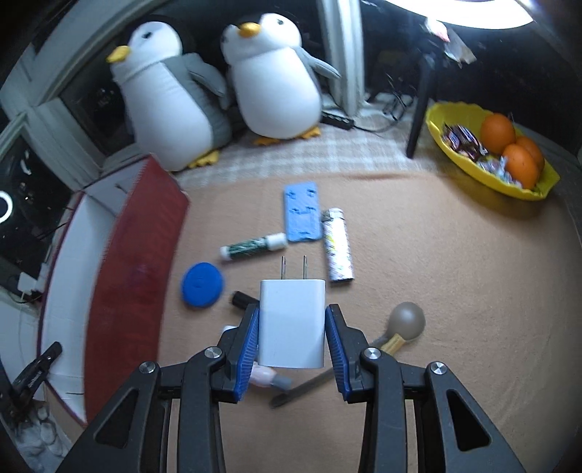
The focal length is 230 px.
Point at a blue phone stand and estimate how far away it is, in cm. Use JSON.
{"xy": [302, 212], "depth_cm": 25.0}
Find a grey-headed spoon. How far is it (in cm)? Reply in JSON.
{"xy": [406, 321], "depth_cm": 18.1}
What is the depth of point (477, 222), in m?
0.210
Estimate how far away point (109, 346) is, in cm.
13.8
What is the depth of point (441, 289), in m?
0.190
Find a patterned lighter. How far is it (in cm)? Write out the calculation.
Position in the image: (338, 250)
Edges: (324, 247), (349, 243)
Span in the image = sqrt((349 - 324)^2 + (247 - 243)^2) = 25 px
Actual span ≈ 2.6 cm
Distance = focal length * actual span / span in the image = 230 * 2.6 / 25 = 23.9 cm
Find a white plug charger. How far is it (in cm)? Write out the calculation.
Position in the image: (292, 324)
Edges: (260, 311), (324, 312)
Span in the image = sqrt((324 - 260)^2 + (312 - 311)^2) = 64 px
Actual span ≈ 3.3 cm
Distance = focal length * actual span / span in the image = 230 * 3.3 / 64 = 11.9 cm
